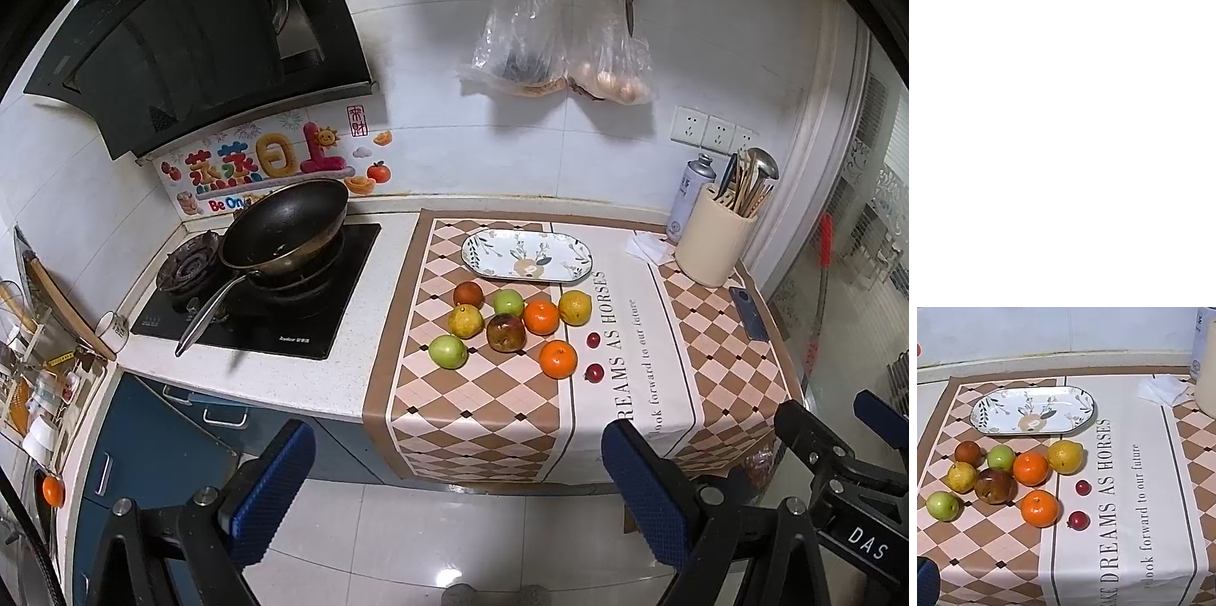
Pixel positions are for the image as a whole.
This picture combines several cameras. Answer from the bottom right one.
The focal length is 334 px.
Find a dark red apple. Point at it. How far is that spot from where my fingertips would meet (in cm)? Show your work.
Where the fingertips would meet: pixel (1080, 556), depth: about 12.9 cm
Dark red apple: pixel (994, 486), depth: about 56.5 cm
Ahead = object depth - fingertip depth = 56.5 - 12.9 = 43.6 cm
Right of the fingertips: about -14.4 cm
Down from the fingertips: about 0.3 cm
Straight-line distance = sqrt(ahead^2 + right^2 + down^2) = sqrt(43.6^2 + (-14.4)^2 + 0.3^2) = 45.9 cm
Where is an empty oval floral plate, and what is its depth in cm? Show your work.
Location: (1032, 410)
Opposite edges: (970, 412), (1094, 410)
Apparent size = sqrt((1094 - 970)^2 + (412 - 410)^2) = 124 px
Actual size: about 28.3 cm
Depth = focal length * actual size / apparent size = 334 * 28.3 / 124 = 76.2 cm
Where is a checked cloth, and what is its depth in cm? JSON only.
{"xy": [983, 583], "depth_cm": 52.2}
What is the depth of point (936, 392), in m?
0.86
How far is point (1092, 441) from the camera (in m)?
0.69
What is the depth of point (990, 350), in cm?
84.0
